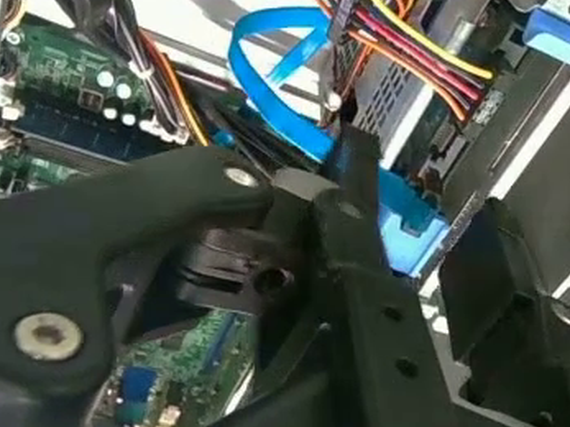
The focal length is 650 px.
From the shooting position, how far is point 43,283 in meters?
0.078

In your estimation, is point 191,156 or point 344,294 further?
point 191,156

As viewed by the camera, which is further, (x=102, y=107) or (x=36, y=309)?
(x=102, y=107)

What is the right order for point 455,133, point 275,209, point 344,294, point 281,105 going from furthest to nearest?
1. point 455,133
2. point 281,105
3. point 275,209
4. point 344,294

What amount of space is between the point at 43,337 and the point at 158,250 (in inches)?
1.03

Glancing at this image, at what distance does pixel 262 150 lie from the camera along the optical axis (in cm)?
30.1

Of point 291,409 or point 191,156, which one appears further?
point 191,156

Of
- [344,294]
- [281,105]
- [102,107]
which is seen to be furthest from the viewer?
[102,107]

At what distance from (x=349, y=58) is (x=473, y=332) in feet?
0.598

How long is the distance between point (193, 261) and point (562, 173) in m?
0.222

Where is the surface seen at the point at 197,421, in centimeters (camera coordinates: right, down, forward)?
(-6.2, 15.1, 48.1)

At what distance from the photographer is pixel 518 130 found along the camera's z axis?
0.205m

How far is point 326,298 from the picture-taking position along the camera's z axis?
0.100 metres

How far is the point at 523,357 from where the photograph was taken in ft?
0.359

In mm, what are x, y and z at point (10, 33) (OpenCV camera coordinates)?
(-128, -85, 328)

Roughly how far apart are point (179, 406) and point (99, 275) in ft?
1.389

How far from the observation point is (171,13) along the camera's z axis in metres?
0.342

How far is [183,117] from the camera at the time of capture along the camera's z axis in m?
0.296

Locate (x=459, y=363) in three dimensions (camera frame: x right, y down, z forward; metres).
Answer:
(0.035, 0.031, 0.128)

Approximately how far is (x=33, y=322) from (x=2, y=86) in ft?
1.006

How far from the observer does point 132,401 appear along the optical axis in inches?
18.54

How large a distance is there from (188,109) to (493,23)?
148 millimetres

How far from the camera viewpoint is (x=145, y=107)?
354 mm
